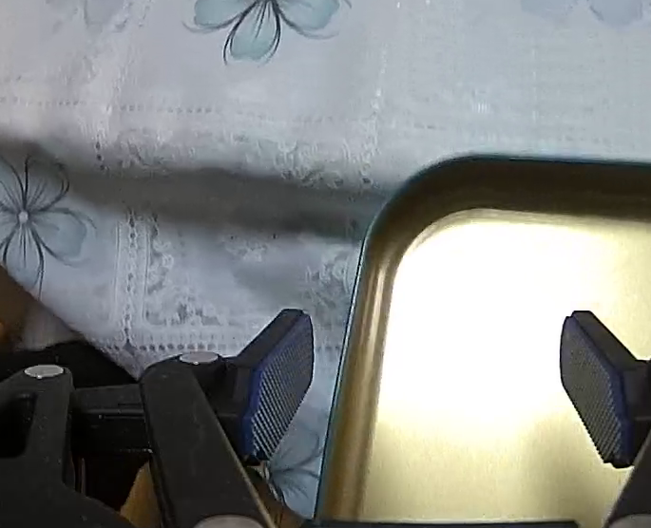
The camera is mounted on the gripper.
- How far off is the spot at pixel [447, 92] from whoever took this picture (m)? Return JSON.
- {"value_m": 0.280}
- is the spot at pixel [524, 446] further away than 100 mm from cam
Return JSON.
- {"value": true}
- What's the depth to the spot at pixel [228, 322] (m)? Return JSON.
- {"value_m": 0.329}
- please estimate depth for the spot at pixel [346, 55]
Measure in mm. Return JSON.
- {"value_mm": 296}
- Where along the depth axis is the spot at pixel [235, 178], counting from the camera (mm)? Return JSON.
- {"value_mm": 296}
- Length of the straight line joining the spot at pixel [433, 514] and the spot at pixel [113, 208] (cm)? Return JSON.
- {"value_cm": 21.6}
